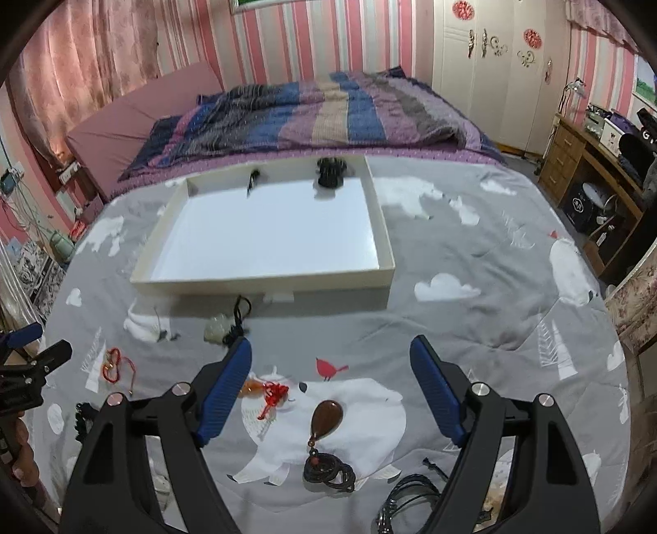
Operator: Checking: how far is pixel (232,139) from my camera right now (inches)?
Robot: 42.3 inches from the camera.
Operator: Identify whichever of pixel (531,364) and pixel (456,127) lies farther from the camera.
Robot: Pixel (456,127) sits farther back.
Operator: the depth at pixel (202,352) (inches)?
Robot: 9.2 inches or so.
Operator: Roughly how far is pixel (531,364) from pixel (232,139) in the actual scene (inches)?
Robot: About 53.3 inches, straight-line.
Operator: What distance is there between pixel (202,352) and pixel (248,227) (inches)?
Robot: That's roughly 7.2 inches.
